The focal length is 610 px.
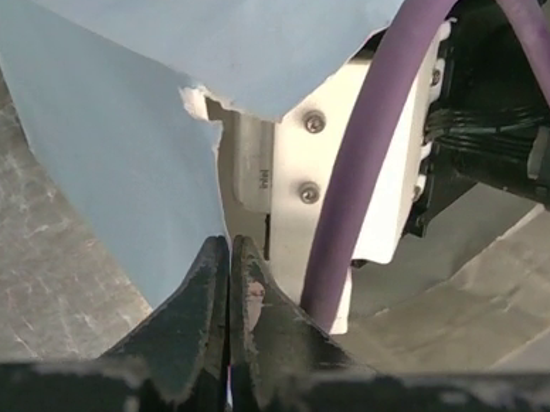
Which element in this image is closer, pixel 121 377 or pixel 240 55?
pixel 121 377

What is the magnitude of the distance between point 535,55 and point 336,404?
150 mm

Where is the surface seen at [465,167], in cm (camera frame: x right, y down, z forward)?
(6.3, -1.3, 20.9)

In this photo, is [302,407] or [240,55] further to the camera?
[240,55]

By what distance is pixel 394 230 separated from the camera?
0.547 feet

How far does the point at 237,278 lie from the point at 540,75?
4.03 inches

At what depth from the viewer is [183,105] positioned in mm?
129

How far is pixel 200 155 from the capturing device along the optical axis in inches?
5.23

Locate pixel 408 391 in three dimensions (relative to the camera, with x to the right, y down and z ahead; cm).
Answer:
(0.7, 1.0, 3.4)

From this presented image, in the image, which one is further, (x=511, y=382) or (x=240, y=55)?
(x=240, y=55)

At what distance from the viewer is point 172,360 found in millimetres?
78

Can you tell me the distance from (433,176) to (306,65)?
4.19 inches

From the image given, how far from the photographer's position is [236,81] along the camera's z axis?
0.393 feet

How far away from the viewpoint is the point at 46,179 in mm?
361

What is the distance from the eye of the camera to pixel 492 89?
0.196 m

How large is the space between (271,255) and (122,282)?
25.4 cm

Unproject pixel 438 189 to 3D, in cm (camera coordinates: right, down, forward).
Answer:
(5.7, -0.6, 22.0)

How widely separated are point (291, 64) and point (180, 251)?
67 mm

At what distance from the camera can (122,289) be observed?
400mm

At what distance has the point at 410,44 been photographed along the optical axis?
0.112m

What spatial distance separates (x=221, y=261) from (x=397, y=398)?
92 millimetres
